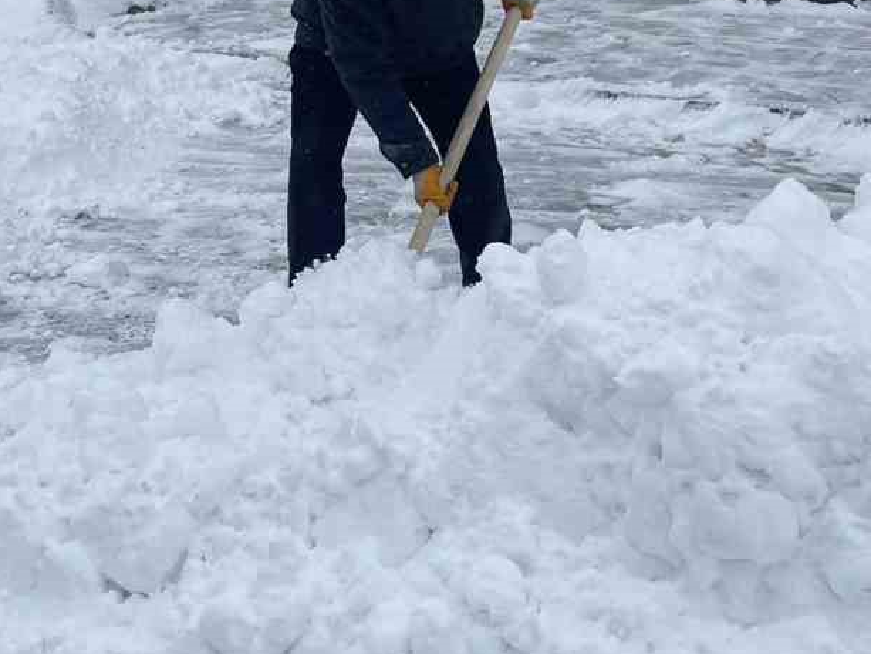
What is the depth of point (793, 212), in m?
3.974
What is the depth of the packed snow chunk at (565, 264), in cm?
367.2
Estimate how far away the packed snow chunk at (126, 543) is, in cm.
347.1
